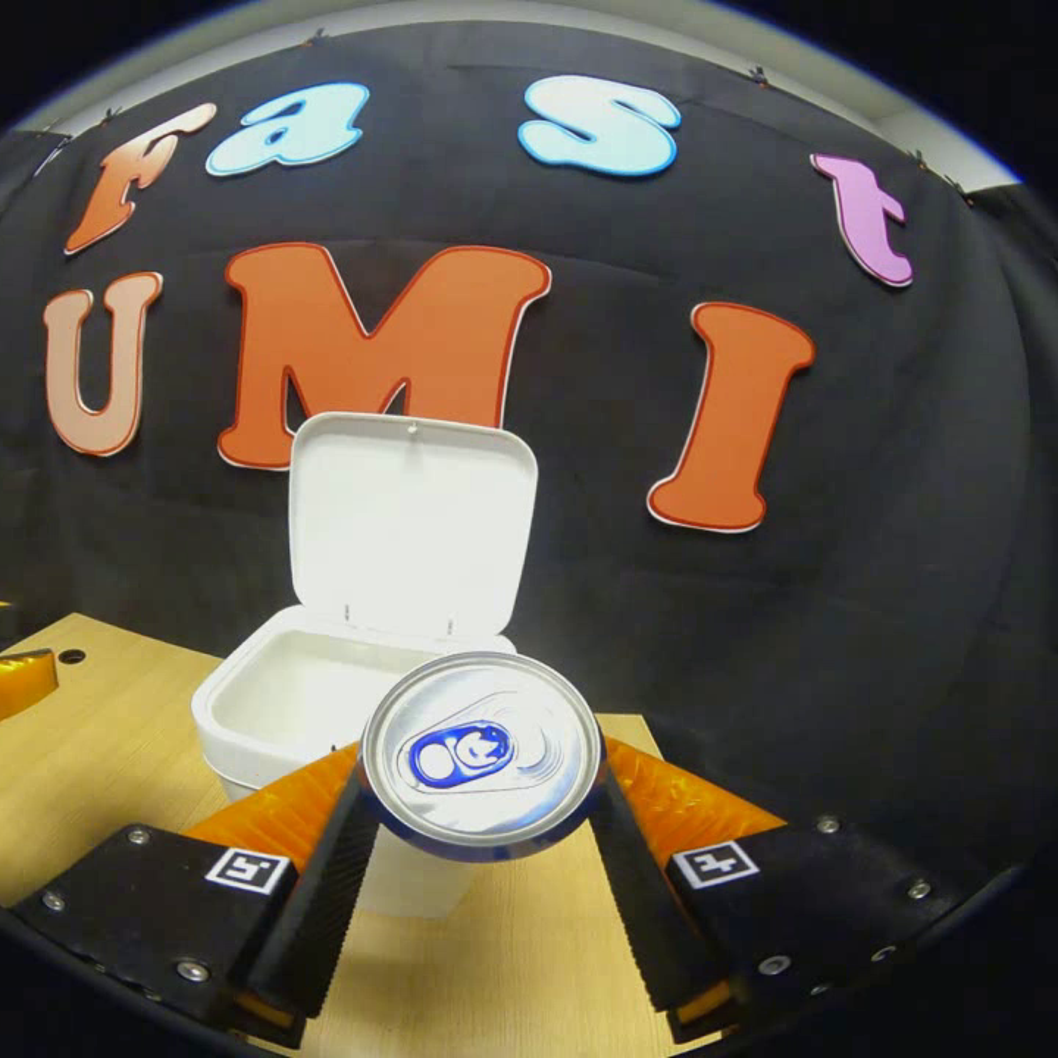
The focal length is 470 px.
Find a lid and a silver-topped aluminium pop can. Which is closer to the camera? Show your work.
Lid: at (407, 487), depth ≈ 33.4 cm
Silver-topped aluminium pop can: at (479, 744), depth ≈ 11.1 cm
Depths: 11.1 < 33.4
Answer: silver-topped aluminium pop can
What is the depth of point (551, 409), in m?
0.438
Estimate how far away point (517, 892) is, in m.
0.338
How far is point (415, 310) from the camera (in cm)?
38.9
